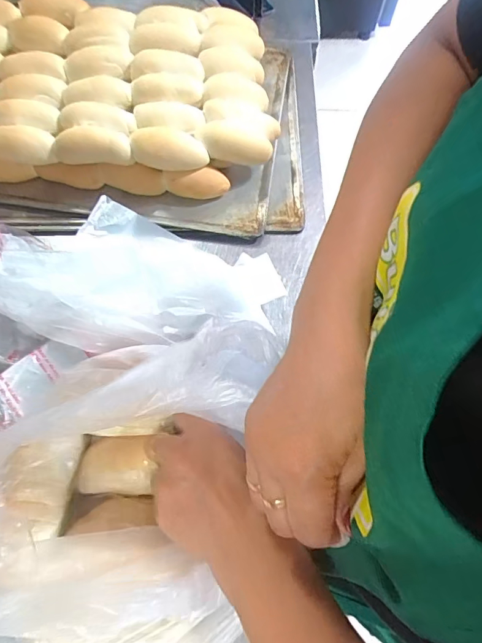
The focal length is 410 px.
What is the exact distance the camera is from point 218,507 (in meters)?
0.268

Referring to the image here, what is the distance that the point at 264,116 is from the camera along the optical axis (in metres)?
0.513

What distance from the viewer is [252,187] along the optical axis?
531 millimetres

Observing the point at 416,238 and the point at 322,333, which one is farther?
the point at 322,333

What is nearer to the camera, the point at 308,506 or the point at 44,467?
the point at 308,506

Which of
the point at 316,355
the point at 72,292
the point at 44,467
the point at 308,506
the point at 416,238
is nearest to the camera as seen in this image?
the point at 416,238

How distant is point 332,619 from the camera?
0.758ft

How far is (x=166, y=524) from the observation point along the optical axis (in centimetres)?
28.4

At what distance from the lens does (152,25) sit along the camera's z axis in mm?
524

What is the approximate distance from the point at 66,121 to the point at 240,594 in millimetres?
503

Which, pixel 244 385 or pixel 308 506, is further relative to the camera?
pixel 244 385

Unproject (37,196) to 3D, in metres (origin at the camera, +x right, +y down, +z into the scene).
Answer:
(-0.256, -0.158, 0.522)

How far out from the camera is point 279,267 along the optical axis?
503 millimetres

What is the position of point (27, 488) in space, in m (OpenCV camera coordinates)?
(-0.163, 0.127, 0.317)

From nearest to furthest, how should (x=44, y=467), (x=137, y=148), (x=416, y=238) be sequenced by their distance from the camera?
(x=416, y=238), (x=44, y=467), (x=137, y=148)

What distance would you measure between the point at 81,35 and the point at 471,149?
1.806ft

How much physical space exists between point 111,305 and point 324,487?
301mm

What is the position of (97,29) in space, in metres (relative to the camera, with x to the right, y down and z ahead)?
(-0.180, -0.367, 0.520)

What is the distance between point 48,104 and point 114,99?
0.078m

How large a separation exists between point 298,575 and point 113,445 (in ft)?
0.610

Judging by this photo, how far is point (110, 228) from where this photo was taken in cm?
47.3

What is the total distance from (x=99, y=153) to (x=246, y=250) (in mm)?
203

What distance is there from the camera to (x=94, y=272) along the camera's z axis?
0.436m
